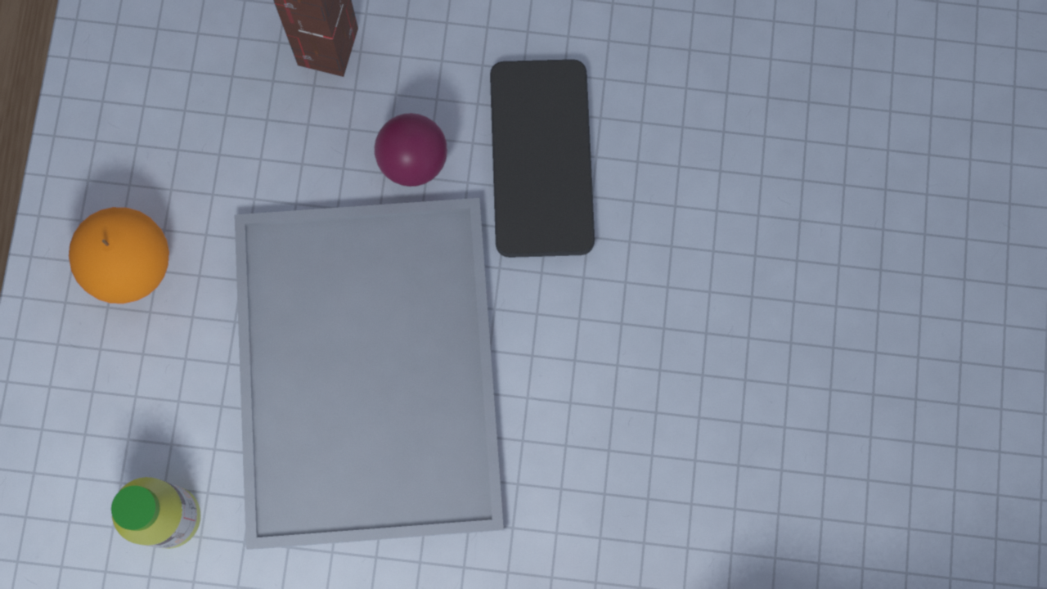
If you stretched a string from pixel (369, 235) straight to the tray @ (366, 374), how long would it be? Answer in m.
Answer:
0.110 meters
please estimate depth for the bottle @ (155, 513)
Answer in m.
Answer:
0.964 meters
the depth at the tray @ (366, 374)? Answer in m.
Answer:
1.090 meters
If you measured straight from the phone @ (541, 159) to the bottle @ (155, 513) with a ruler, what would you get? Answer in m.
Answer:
0.400 meters
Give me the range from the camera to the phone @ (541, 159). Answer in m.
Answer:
1.123 meters
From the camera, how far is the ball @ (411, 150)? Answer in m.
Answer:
1.073 meters
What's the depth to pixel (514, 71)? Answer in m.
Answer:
1.138 meters
